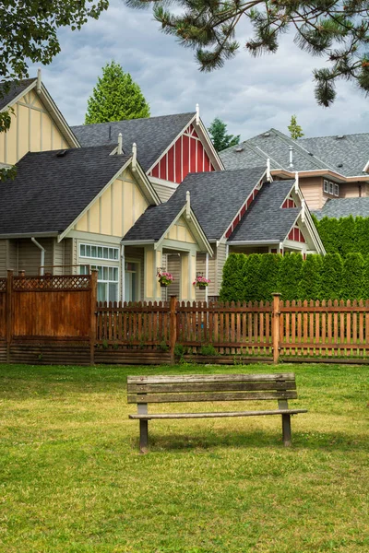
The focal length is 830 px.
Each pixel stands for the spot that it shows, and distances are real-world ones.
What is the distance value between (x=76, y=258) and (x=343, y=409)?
568 inches

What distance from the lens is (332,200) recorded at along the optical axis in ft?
168

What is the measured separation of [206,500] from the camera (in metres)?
7.01

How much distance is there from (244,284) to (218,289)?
398cm

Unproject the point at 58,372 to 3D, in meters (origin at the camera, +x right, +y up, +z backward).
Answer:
(-2.87, -2.20, -18.95)

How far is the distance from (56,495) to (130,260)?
22.9m

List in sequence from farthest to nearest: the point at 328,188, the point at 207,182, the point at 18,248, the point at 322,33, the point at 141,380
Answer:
1. the point at 328,188
2. the point at 207,182
3. the point at 18,248
4. the point at 322,33
5. the point at 141,380

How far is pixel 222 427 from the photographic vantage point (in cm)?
1089

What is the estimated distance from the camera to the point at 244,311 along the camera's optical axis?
20.4m

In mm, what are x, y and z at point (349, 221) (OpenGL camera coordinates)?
(8140, 2713, -41125)

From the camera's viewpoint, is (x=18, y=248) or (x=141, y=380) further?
(x=18, y=248)

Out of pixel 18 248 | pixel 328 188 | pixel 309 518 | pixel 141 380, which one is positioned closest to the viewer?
pixel 309 518

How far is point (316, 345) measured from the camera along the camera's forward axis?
19922 millimetres

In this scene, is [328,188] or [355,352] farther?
[328,188]

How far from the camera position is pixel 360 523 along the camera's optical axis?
632 cm

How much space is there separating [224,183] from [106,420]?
26217mm

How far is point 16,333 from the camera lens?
2177 centimetres

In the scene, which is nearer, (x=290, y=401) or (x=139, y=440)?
(x=139, y=440)

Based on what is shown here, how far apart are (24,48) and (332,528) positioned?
16.9 m

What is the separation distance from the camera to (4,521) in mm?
6402

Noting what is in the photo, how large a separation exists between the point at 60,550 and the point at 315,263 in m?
22.1

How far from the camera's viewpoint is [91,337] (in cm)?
2102

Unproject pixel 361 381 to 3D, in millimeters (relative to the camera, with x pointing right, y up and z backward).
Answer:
(3494, -2071, -16453)
